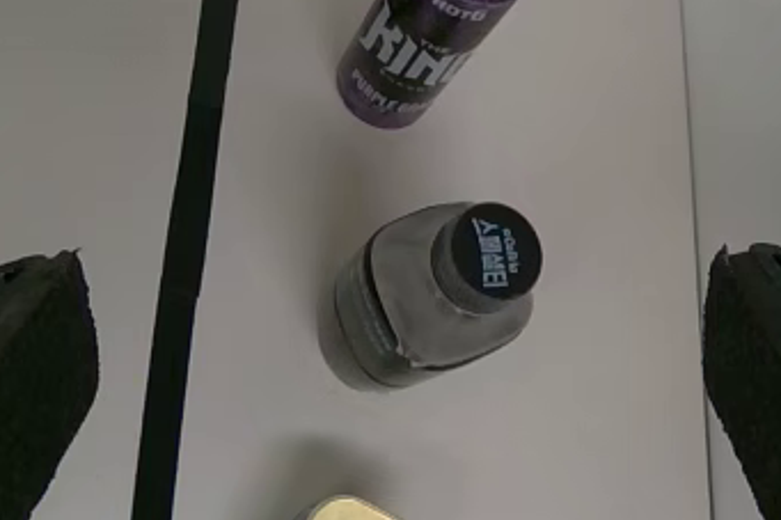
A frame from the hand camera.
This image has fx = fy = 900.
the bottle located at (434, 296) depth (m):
0.35
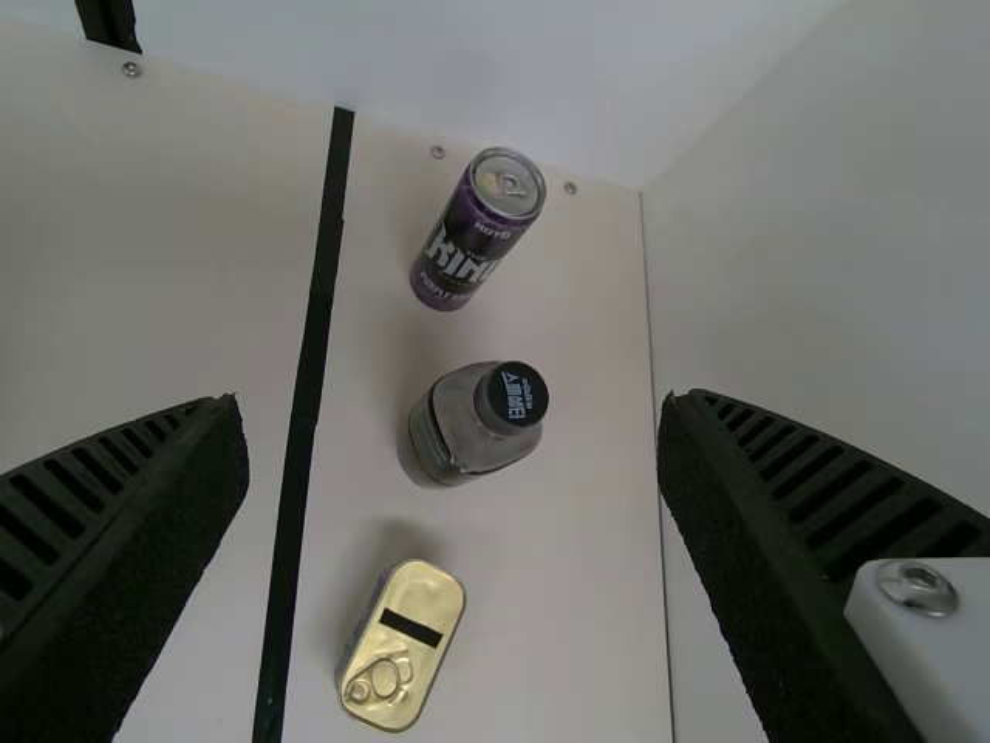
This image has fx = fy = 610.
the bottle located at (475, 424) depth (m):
0.35
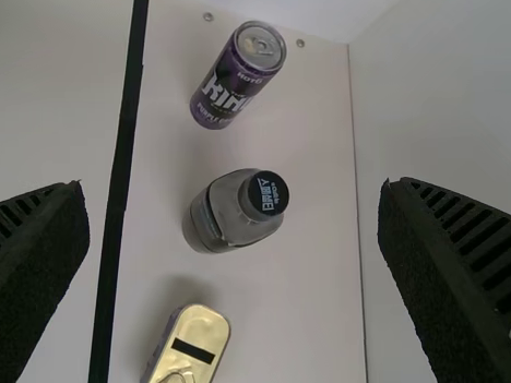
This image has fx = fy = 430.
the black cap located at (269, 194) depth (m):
0.35
